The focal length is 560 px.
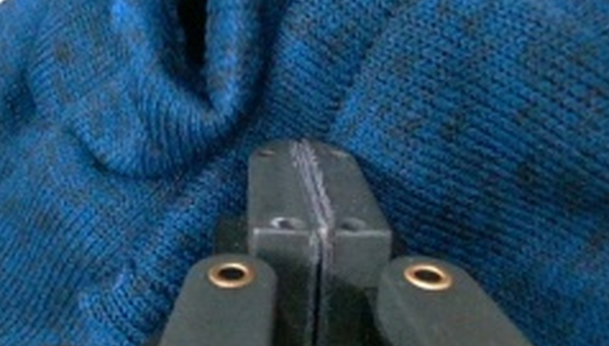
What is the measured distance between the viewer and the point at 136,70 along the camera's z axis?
0.102 m

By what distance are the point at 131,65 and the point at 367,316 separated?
0.064 m

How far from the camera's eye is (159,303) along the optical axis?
0.094m

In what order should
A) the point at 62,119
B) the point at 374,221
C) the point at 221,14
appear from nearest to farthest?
1. the point at 374,221
2. the point at 221,14
3. the point at 62,119

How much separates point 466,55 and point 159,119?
2.11 inches

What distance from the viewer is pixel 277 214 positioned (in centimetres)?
7.8

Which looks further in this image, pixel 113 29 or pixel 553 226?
pixel 113 29

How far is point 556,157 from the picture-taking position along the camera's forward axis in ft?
0.296

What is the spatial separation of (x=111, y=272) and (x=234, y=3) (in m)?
0.055

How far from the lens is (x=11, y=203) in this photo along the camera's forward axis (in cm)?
12.5

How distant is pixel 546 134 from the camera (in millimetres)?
90

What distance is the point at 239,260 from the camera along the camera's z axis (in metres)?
0.072

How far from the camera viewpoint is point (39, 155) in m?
0.128

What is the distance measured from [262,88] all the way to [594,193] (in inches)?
2.24

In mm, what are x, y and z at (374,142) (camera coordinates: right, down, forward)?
(11, -5, 94)

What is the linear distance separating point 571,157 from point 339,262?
1.63 inches

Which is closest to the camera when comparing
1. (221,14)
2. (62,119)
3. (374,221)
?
(374,221)

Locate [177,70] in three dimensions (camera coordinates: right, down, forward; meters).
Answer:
(-0.024, -0.020, 0.104)

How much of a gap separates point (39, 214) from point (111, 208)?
0.054 ft

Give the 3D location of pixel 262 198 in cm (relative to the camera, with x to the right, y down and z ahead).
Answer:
(-0.6, 0.4, 8.2)

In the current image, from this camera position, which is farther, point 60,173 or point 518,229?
point 60,173

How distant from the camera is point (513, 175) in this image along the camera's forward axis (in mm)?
92
